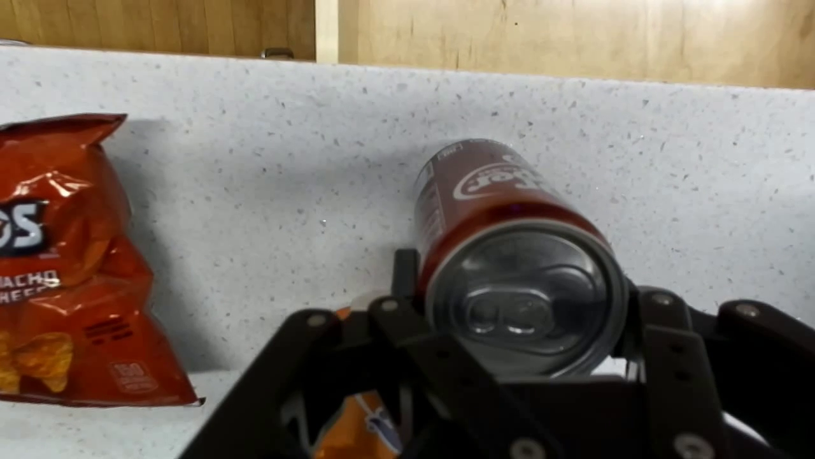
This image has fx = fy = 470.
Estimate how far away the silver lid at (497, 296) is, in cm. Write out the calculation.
Actual span ~ 5.6 cm
Opposite edges: (427, 296), (626, 298)
Apparent span = sqrt((626 - 427)**2 + (298 - 296)**2) = 199 px
Distance = focal length * actual span / apparent span = 470 * 5.6 / 199 = 13.2 cm
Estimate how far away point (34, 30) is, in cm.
101.7
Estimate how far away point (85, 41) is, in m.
1.016
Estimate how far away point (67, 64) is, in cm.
19.9
